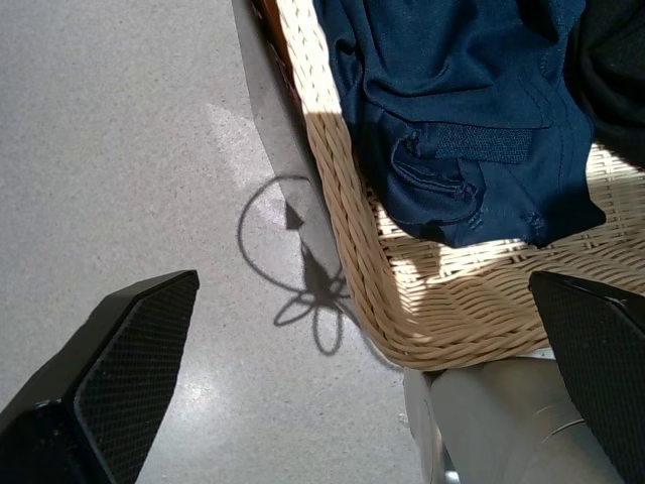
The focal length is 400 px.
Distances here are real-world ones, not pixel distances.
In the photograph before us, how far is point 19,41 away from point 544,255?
800 millimetres

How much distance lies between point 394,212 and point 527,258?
9.5cm

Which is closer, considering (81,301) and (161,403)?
(161,403)

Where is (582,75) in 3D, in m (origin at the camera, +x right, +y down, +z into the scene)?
(0.167, -0.109, 0.248)

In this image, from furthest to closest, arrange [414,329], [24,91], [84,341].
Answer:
[24,91] > [414,329] > [84,341]

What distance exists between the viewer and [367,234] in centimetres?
20.2

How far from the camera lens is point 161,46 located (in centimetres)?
61.2

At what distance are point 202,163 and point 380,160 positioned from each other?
0.448 m

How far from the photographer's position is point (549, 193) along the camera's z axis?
255mm

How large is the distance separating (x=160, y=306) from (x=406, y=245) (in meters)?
0.186

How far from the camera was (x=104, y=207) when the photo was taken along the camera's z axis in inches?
25.18

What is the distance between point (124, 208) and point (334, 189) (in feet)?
1.783

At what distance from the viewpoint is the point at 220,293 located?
63.8 cm

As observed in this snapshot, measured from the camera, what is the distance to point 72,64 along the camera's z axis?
2.048ft

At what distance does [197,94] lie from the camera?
61.5 centimetres

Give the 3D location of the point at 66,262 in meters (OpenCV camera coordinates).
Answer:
(-0.418, 0.027, 0.649)

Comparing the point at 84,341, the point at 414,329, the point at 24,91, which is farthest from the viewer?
the point at 24,91

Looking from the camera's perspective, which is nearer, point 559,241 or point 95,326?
point 95,326

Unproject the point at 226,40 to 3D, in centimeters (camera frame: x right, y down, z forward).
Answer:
(-14.3, -31.6, 60.5)

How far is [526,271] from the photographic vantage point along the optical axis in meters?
0.251

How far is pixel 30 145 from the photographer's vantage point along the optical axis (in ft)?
2.101

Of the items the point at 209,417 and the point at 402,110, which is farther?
the point at 209,417
